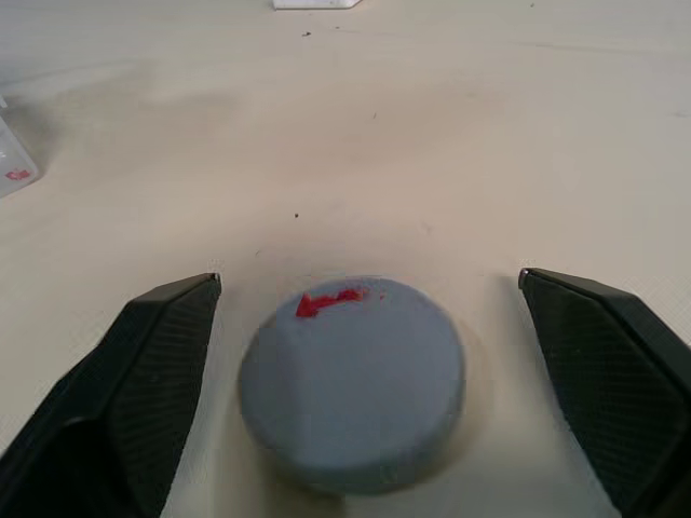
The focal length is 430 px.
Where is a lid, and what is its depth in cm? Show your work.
Location: (352, 381)
Opposite edges: (285, 463), (431, 301)
Size in pixels = √((431 − 285)² + (463 − 301)²) = 218 px
True size ≈ 4.2 cm
Depth = focal length × true size ÷ size in pixels = 430 × 4.2 ÷ 218 = 8.3 cm
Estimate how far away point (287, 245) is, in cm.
13.5
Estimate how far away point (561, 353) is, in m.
0.08
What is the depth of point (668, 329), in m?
0.07
